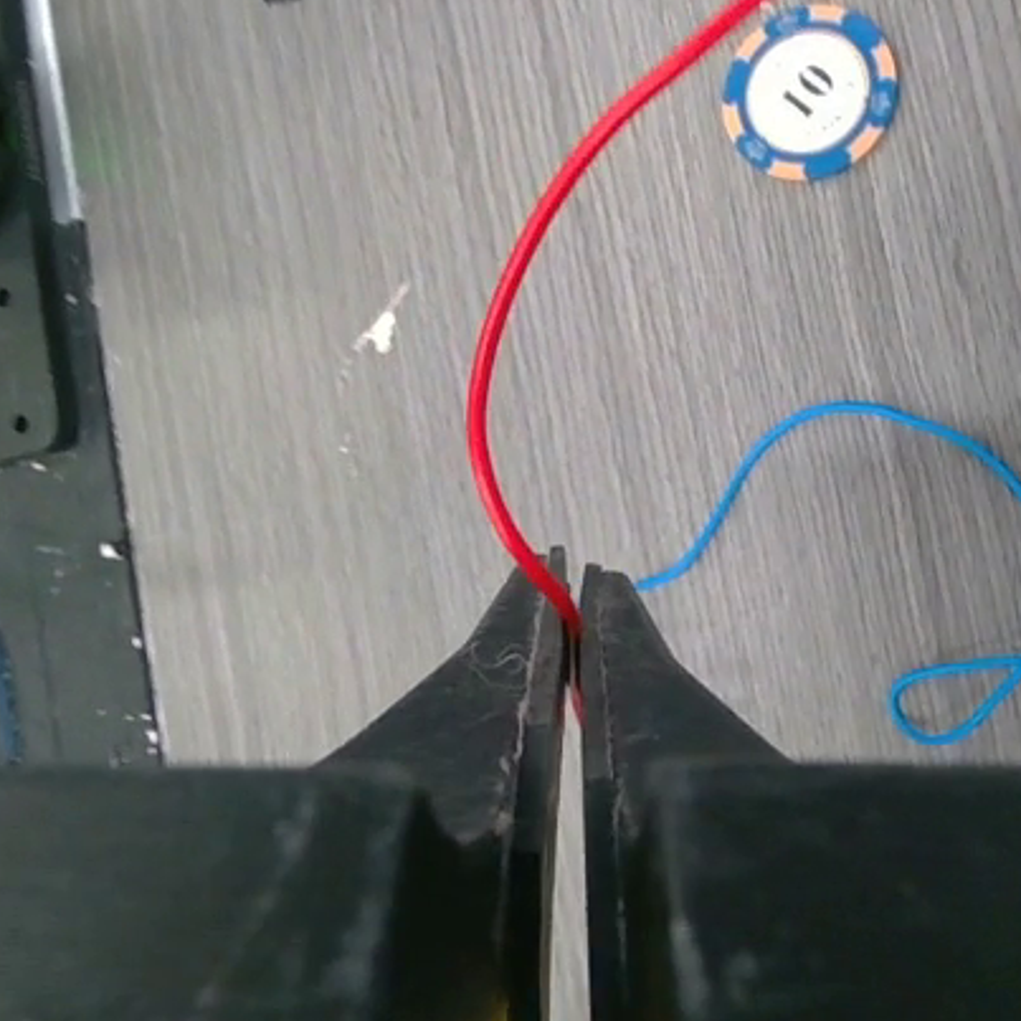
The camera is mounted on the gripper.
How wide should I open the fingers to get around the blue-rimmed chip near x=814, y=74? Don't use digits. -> four centimetres
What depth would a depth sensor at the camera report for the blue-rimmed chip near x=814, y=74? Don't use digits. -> twenty-five centimetres
